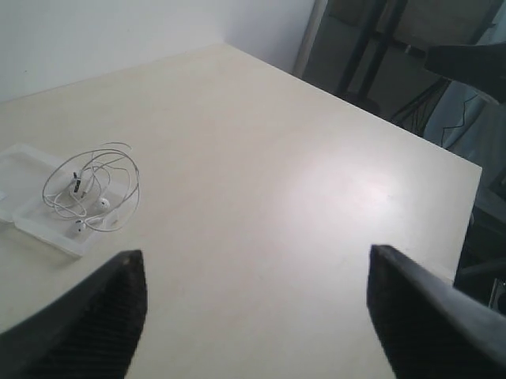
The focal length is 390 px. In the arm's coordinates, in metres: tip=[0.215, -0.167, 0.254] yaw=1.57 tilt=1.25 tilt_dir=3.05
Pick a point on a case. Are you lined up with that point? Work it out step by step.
Case: pixel (24, 207)
Spot straight below the gripper: below the picture
Offset right in the picture: about -0.198 m
Offset up in the picture: about 0.257 m
Picture right, in the arm's axes = (cos(yaw), sin(yaw)) = (cos(1.57), sin(1.57)) = (0.001, 1.000)
Picture up, in the arm's axes = (-sin(yaw), cos(yaw)) = (-1.000, 0.001)
Move = offset right * picture right + offset up * picture up = -0.198 * (0.001, 1.000) + 0.257 * (-1.000, 0.001) = (-0.257, -0.198) m
Target = tip + move = (0.215, -0.167) + (-0.257, -0.198) = (-0.042, -0.365) m
Length of the move = sqrt((-0.257)^2 + (-0.198)^2) = 0.324 m
Lined up (within 0.02 m)? 0.324 >= 0.02, so no
